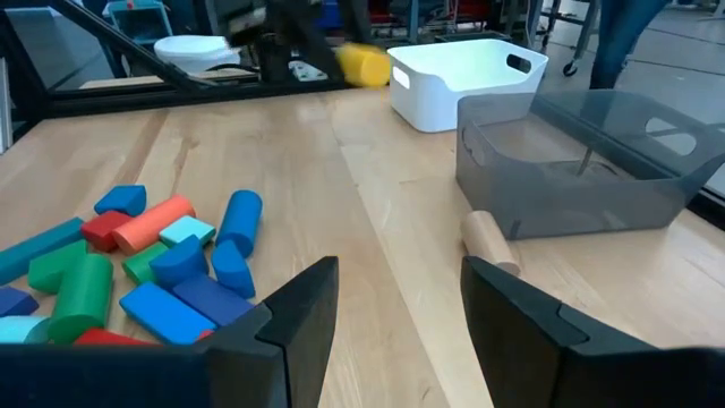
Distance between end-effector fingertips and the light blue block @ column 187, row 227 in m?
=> Approx. 0.263 meters.
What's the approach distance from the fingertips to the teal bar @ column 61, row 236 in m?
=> Approx. 0.187 meters.
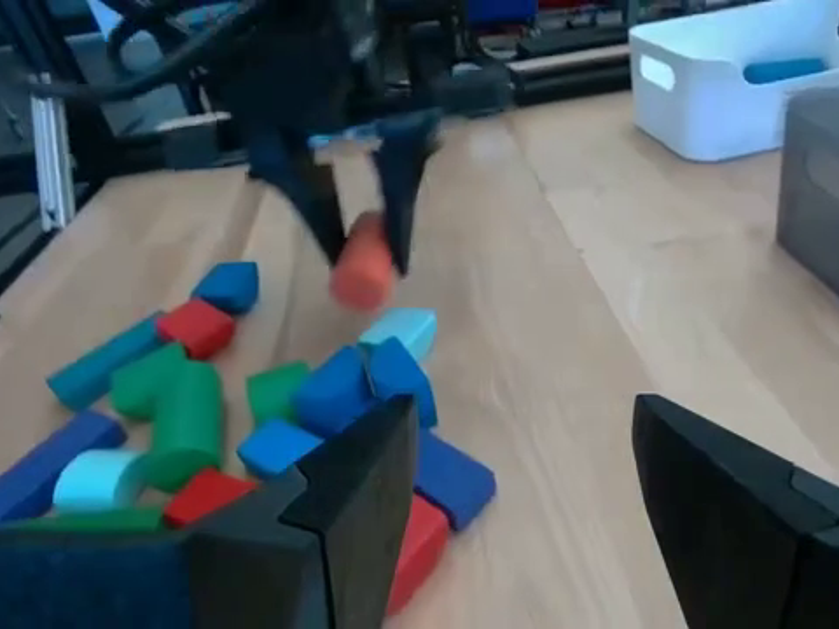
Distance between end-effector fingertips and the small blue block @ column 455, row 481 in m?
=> Approx. 0.130 meters.
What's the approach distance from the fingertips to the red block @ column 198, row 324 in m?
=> Approx. 0.207 meters.
